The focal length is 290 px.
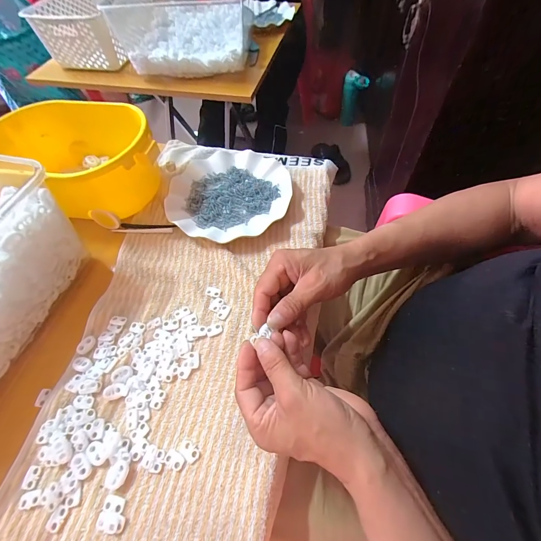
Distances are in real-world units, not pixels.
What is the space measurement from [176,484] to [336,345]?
253 millimetres

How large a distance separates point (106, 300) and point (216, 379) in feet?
0.58

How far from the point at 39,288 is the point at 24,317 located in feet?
0.11

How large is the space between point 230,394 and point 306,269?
6.03 inches

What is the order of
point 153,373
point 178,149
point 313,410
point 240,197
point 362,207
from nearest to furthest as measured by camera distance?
point 313,410 < point 153,373 < point 240,197 < point 178,149 < point 362,207

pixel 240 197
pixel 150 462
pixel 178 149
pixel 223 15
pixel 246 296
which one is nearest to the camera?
pixel 150 462

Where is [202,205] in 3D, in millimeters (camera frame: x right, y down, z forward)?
(-102, -97, 430)

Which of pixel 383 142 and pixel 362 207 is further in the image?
pixel 362 207

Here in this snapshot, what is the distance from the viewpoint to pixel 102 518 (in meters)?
0.25

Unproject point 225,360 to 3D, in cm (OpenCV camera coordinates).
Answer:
(-5.0, 10.0, 32.0)

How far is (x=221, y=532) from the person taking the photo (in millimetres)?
242

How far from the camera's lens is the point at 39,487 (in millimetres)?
265

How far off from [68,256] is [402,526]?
41.9 cm

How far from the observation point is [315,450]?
210 millimetres

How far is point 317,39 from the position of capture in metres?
1.13

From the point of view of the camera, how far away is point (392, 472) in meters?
0.20

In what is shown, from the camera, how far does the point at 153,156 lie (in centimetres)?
38.8

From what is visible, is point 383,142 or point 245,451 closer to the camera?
point 245,451

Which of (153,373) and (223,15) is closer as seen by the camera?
(153,373)

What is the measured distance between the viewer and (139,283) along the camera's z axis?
0.38 metres

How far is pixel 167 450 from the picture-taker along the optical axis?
0.28 m

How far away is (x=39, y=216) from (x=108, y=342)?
0.15 metres

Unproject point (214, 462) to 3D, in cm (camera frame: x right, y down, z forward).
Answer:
(-5.3, 18.0, 27.0)
